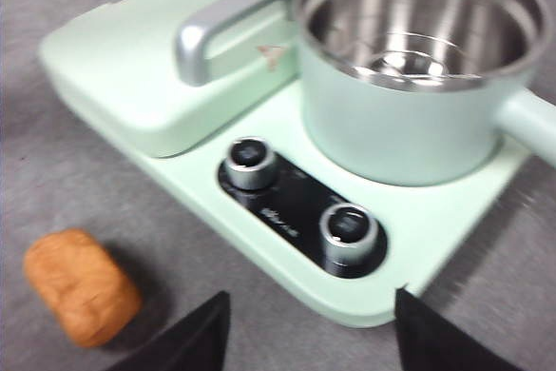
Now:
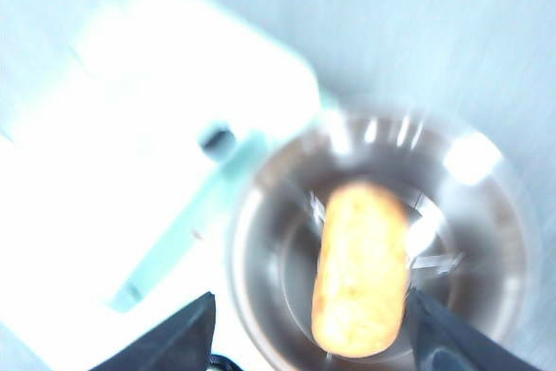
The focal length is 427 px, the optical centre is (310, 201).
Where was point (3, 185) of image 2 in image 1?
[113, 17]
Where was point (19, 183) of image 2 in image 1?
[127, 16]
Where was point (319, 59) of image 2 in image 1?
hidden
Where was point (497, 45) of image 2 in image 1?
hidden
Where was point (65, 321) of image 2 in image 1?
[145, 93]
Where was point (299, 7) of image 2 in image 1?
out of view
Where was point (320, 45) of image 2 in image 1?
hidden
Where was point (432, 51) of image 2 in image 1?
hidden
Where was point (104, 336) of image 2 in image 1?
[177, 104]
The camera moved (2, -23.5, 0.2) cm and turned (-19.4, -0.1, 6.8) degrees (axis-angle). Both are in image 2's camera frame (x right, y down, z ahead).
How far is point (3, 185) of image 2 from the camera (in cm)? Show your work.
In image 1: (113, 17)
Lens distortion: small
With the camera's turn undone = (113, 17) rotated by (19.4, 0.1, -6.8) degrees = (33, -158)
Shift in y = -158 − 185 = -343 px
Pixels from centre = -158 − 201 = -359 px
Depth = (focal length × move down − pixels from centre × move ahead) ÷ shift = (427 × (-23.5) − (-359) × 0.2) ÷ (-343) = (-10034.5 − (-71.8)) ÷ (-343) = -9962.7 ÷ (-343) = 29.0 cm
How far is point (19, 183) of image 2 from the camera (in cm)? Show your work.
In image 1: (127, 16)
Lens distortion: small
With the camera's turn undone = (127, 16) rotated by (19.4, 0.1, -6.8) degrees = (49, -162)
Shift in y = -162 − 183 = -345 px
Pixels from centre = -162 − 201 = -363 px
Depth = (focal length × move down − pixels from centre × move ahead) ÷ shift = (427 × (-23.5) − (-363) × 0.2) ÷ (-345) = (-10034.5 − (-72.6)) ÷ (-345) = -9961.9 ÷ (-345) = 28.9 cm
